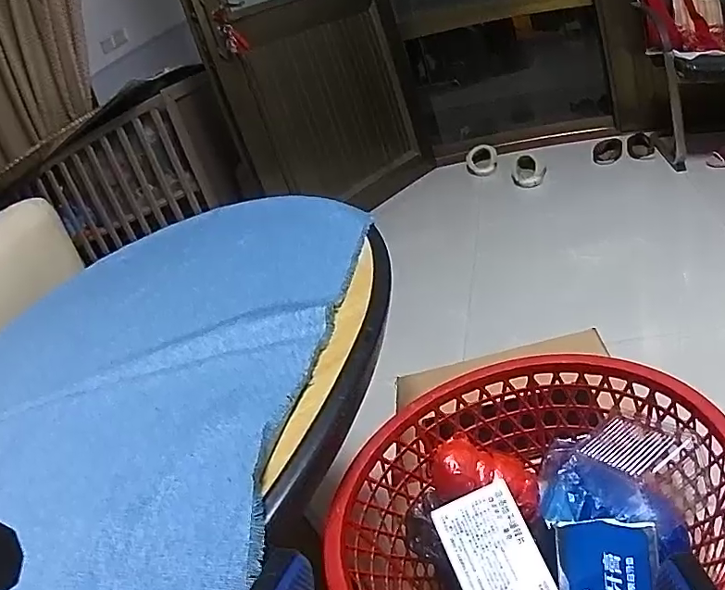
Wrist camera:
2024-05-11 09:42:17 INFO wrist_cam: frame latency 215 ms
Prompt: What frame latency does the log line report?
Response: The log line reports a frame latency of 215 ms.

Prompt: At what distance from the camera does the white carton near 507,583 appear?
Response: 27 cm.

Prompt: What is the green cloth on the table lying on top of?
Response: The cloth is blue, not green, and it lies over a table with a yellowish top and a dark rim.

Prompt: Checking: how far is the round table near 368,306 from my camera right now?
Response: 44 cm.

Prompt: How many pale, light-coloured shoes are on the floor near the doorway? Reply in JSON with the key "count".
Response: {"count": 2}

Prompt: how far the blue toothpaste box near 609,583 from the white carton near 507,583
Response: 6 cm.

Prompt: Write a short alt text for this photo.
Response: A cloth-covered table beside a plastic basket of packaged items, with shoes by a doorway in the background.

